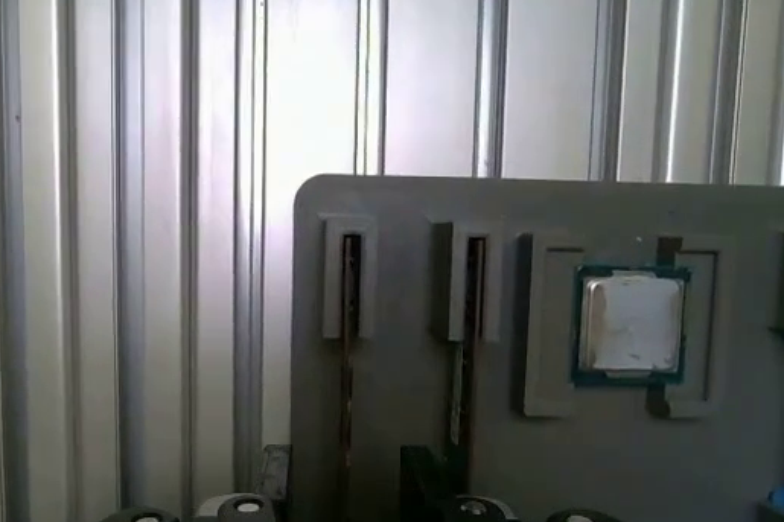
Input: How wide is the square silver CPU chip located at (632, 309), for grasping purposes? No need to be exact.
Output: Maybe 3 cm.
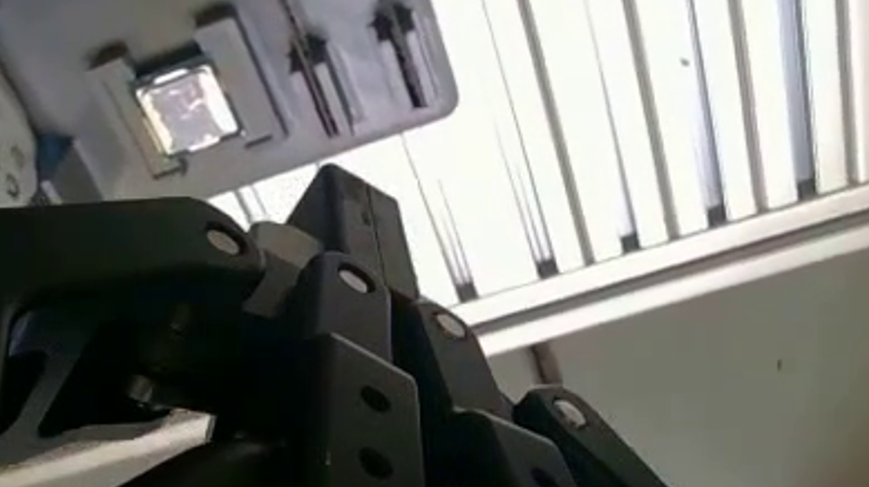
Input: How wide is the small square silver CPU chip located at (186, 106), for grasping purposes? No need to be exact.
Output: Maybe 3 cm.
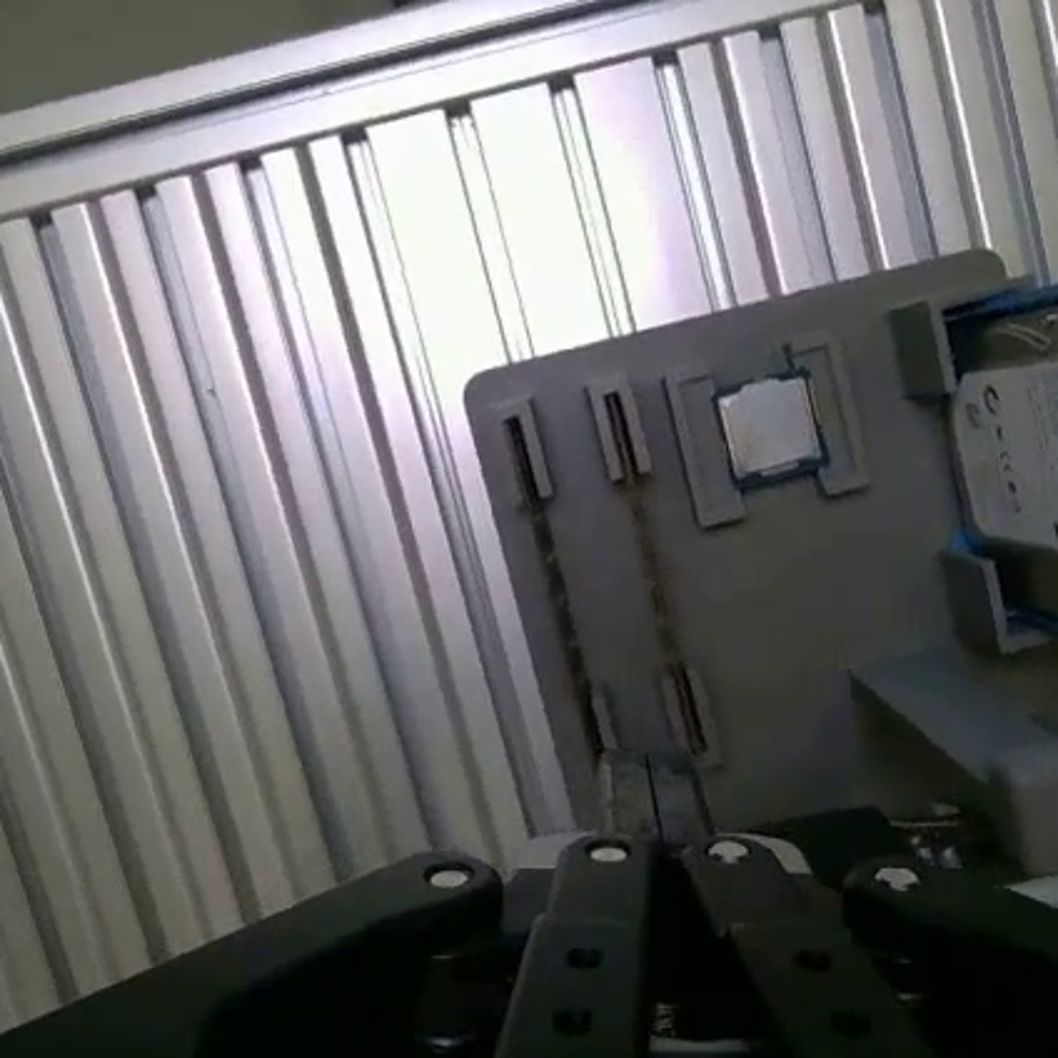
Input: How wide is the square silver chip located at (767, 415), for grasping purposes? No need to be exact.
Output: Maybe 3 cm.
